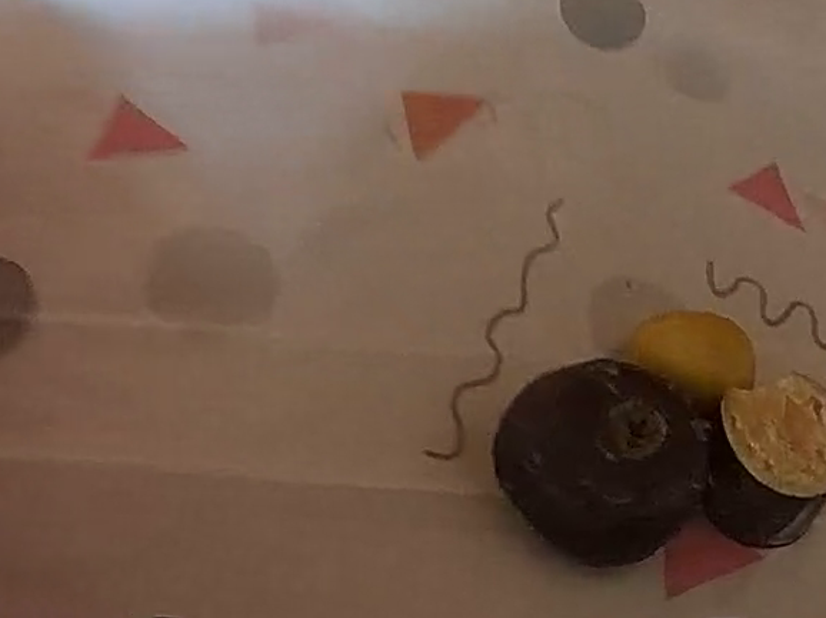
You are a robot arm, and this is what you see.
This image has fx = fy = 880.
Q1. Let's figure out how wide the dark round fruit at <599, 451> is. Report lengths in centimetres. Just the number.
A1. 4.0

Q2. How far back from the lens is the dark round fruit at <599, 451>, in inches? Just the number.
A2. 6.4

